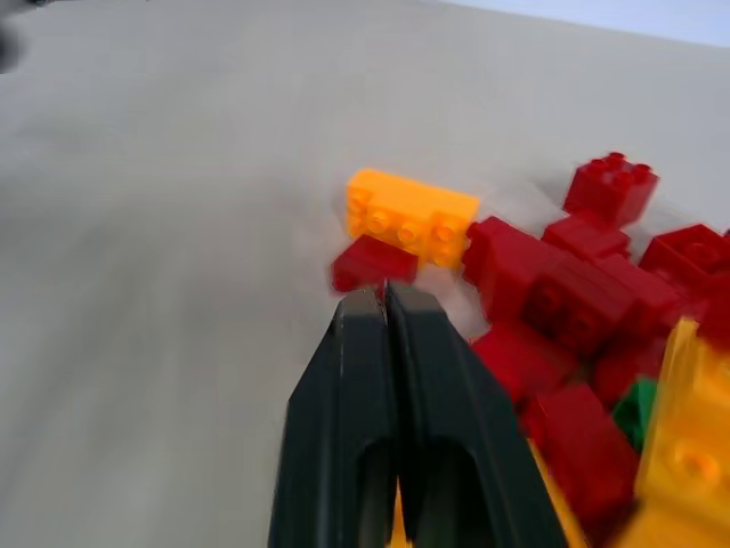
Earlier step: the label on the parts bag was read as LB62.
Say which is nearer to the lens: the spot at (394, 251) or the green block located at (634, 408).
the green block located at (634, 408)
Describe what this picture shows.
A dark two-fingered gripper reaches over a pale surface toward a pile of mostly red toy building bricks, with some yellow-orange ones and a bit of green.
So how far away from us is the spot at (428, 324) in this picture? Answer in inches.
2.9 in
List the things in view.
Red, yellow-orange and green toy bricks, a dark gripper and a pale surface.
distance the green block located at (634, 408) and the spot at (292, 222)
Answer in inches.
6.6 in
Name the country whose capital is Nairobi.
Kenya
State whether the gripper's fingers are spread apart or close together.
The fingers are close together.
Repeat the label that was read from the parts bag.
LB62
